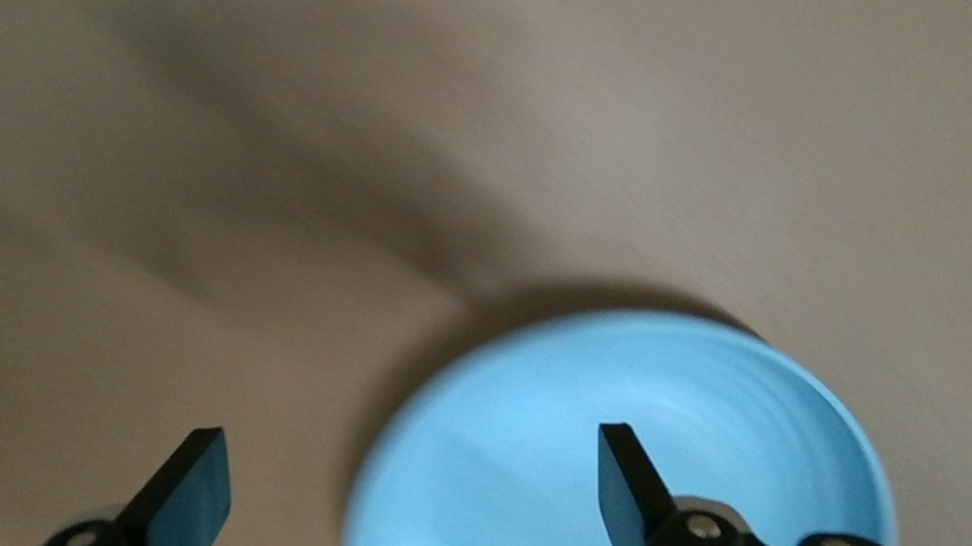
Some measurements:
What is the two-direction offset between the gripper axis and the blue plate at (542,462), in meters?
In the gripper frame, pointing the fingers straight at the blue plate at (542,462) calls for a shift of 0.045 m right and 0.047 m down.

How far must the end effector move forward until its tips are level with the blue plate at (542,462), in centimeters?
To be level with the blue plate at (542,462), the gripper must still advance 7.0 cm.

